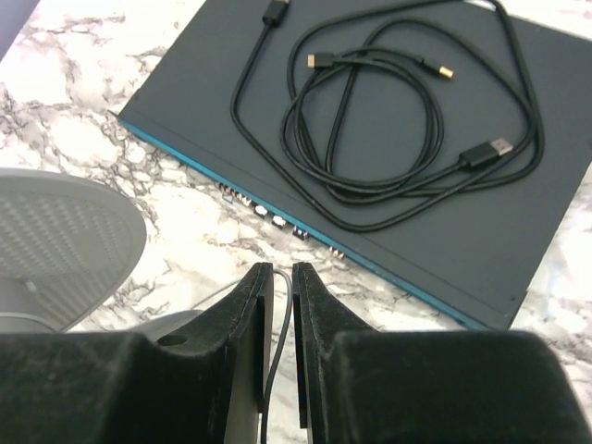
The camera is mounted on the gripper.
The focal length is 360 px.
Judging by eye, the point at x=158, y=150 is 440 mm from the camera.
The point at x=158, y=150 and the flat dark box at x=518, y=231 are 393 mm apart.
Looking through the camera, the flat dark box at x=518, y=231 is about 303 mm away.
The point at x=572, y=143 is at a depth of 314 mm.
The distance between the lens and the point at x=243, y=81 is 386 mm.
